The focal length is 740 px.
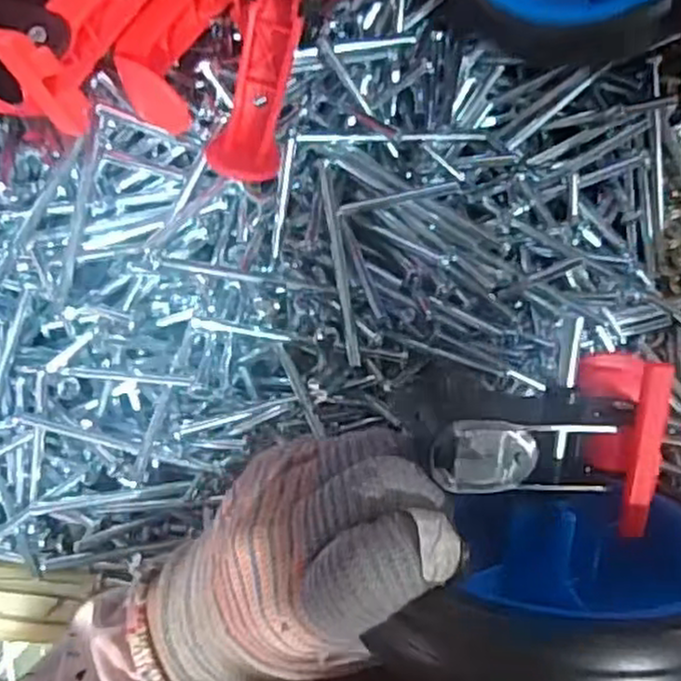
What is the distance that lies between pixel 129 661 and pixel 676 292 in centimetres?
31.1

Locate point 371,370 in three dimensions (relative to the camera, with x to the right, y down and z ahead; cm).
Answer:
(1.5, 1.5, 34.4)

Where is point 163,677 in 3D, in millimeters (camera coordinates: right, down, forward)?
(-64, 123, 262)

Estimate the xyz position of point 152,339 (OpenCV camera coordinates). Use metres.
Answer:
(-0.093, 0.001, 0.368)

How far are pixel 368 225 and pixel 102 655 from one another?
0.215 metres

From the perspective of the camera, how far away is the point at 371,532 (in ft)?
0.617

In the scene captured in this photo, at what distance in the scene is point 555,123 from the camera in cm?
37.7

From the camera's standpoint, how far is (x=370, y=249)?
1.142ft

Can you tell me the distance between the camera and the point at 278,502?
0.224 metres

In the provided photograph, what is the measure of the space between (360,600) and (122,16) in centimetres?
24.2

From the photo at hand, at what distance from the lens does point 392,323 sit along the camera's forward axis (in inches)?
13.62

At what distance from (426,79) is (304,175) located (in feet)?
0.264

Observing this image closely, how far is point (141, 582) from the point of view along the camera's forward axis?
0.287 meters

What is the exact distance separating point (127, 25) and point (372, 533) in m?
0.230

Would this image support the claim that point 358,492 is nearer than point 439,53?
Yes

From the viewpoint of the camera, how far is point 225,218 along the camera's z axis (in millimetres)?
348

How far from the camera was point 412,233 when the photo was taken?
352mm

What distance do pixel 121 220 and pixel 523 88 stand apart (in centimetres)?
20.9

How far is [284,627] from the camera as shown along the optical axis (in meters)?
0.202
